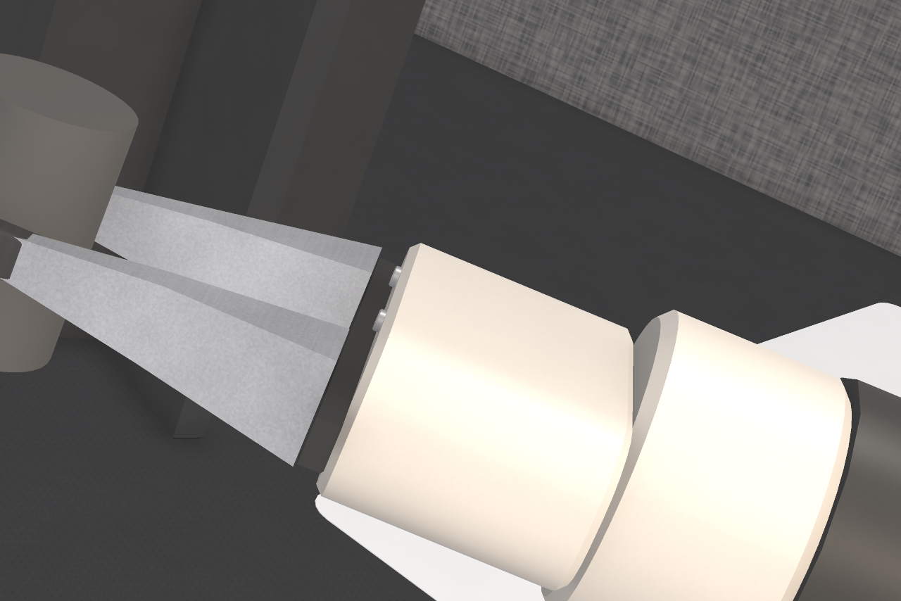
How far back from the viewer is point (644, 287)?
3117mm

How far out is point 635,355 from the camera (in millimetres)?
530

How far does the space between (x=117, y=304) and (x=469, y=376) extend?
0.250 feet

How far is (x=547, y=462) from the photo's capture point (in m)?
0.473

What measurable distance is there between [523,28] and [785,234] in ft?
1.810

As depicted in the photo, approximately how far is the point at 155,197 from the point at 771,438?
0.512 feet

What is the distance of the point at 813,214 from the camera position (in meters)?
3.613

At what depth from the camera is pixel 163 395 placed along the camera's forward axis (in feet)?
7.690

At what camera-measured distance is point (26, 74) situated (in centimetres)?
51.0

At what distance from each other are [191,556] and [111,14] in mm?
538

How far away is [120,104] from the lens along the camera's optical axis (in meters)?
0.518

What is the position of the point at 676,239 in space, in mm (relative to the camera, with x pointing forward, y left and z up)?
(3320, -326, 88)

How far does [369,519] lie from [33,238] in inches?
8.04

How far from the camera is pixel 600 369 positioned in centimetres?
50.9

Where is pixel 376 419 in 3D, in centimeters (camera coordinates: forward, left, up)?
(47.2, 1.5, -2.4)

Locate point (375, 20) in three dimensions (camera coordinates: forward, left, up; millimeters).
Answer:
(2429, 79, 295)

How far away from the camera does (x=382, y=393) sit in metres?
0.472

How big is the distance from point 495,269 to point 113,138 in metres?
2.506
